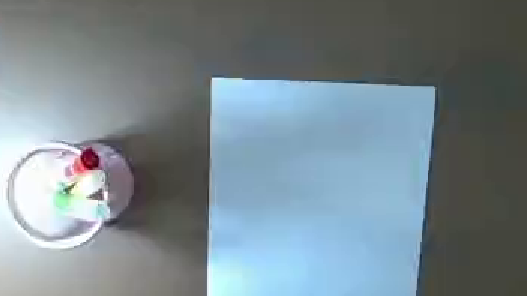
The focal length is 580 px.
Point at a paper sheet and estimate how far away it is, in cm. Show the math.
Position in the image: (319, 227)
Endpoints: (210, 223), (424, 234)
Size in pixels = √((424 - 210)² + (234 - 223)²) = 214 px
Physical size ≈ 21.2 cm
Distance = focal length × physical size / size in pixels = 580 × 21.2 / 214 = 57.5 cm
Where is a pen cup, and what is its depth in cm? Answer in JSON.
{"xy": [66, 193], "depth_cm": 52.7}
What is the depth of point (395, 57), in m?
0.542
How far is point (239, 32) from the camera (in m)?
0.541
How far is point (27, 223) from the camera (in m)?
0.495
